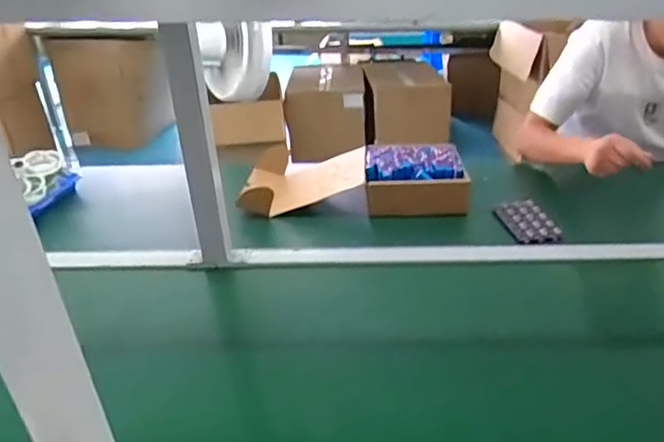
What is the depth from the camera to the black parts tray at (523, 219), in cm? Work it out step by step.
Edges: (492, 210), (562, 240)
Physical size across the view ≈ 14.1 cm
Size in pixels = √((562 − 492)² + (240 − 210)²) = 76 px
Focal length ≈ 540 px
Depth = focal length × physical size ÷ size in pixels = 540 × 14.1 ÷ 76 = 100.2 cm
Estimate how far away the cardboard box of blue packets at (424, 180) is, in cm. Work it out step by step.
Edges: (365, 180), (470, 180)
Physical size across the view ≈ 21.0 cm
Size in pixels = 470 − 365 = 105 px
Depth = focal length × physical size ÷ size in pixels = 540 × 21.0 ÷ 105 = 108.0 cm
